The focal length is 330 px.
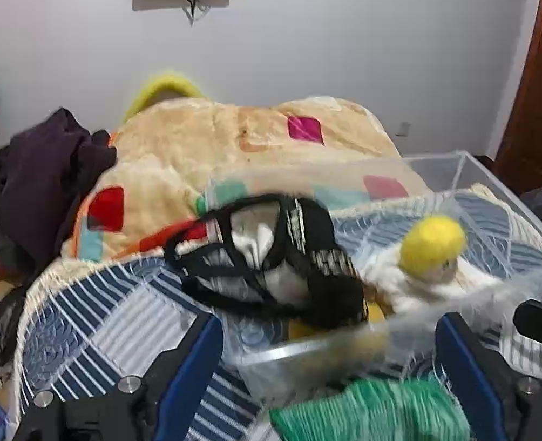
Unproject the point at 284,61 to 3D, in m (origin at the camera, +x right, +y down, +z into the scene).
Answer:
(0.040, -0.732, 1.417)

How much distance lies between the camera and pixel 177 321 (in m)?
0.24

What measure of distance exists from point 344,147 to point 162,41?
1001 mm

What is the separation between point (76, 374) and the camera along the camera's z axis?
0.21 metres

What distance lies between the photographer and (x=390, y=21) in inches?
54.12

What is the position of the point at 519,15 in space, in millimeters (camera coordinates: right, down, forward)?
(1541, -1403, 1412)

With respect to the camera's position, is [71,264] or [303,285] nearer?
[303,285]

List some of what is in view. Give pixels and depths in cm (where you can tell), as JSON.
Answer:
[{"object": "dark purple garment", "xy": [43, 172]}, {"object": "black patterned garment", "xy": [286, 260], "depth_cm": 16.6}, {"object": "green knit cloth", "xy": [379, 428], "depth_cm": 13.4}]

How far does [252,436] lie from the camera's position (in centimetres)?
17.7

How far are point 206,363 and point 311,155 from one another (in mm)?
593

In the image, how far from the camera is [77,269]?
1.011 ft

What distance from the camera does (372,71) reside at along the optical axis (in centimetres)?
153.3

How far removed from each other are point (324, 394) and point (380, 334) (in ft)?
0.23

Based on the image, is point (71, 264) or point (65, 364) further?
point (71, 264)

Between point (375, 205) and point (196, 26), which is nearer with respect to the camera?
point (375, 205)

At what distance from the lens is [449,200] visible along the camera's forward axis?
32.5 centimetres

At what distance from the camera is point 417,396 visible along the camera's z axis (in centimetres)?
14.0

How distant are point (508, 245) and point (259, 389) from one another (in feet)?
0.80
